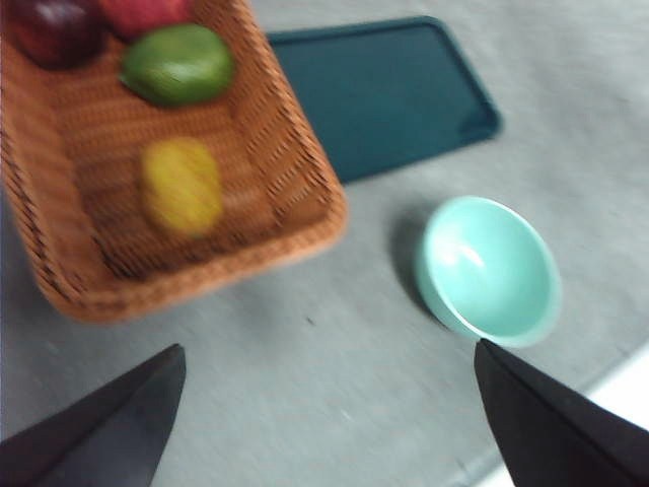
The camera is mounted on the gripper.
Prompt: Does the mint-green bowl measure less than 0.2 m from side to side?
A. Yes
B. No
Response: A. Yes

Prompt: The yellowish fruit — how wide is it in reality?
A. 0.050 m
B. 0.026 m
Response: A. 0.050 m

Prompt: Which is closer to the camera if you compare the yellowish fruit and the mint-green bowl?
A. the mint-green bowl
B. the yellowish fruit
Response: B. the yellowish fruit

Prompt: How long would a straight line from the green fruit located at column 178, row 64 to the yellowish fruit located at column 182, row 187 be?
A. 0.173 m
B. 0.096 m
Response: B. 0.096 m

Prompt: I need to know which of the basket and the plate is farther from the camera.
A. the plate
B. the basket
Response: A. the plate

